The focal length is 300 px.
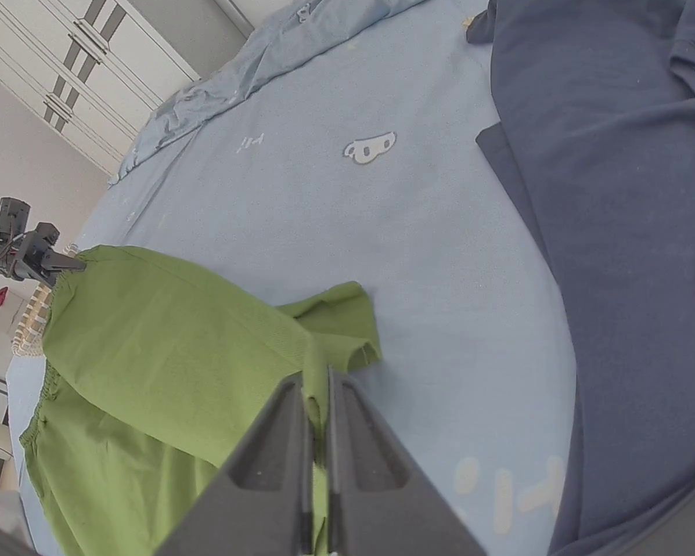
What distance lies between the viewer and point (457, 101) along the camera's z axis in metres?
0.215

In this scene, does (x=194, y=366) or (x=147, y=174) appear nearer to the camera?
(x=194, y=366)

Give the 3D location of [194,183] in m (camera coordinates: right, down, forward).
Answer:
(-0.252, -0.151, 0.437)

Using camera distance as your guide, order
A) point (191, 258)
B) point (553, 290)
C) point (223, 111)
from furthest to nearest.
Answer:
point (223, 111) > point (191, 258) > point (553, 290)

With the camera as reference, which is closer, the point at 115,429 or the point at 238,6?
the point at 115,429

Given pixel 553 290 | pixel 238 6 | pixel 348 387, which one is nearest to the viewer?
pixel 348 387

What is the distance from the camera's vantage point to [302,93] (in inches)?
15.28

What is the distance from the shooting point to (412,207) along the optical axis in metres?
0.196

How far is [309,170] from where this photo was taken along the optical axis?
27.8 centimetres

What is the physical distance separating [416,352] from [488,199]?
98 mm

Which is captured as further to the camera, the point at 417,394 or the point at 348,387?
the point at 417,394

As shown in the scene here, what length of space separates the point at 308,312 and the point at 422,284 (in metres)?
0.072

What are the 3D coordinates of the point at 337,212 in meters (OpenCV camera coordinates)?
(-0.007, -0.050, 0.229)

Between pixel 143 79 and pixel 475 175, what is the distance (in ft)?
5.490

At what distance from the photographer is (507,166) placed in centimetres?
16.9

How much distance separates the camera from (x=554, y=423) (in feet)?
0.355

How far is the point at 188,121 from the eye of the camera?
670 millimetres

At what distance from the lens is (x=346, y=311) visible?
0.180 meters

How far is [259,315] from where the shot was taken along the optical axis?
16.6cm

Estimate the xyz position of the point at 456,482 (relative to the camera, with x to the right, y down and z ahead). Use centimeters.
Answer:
(4.7, 8.8, 11.7)

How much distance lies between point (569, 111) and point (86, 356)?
44.2 centimetres

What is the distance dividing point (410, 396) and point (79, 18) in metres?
1.852

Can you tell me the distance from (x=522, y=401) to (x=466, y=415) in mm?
24
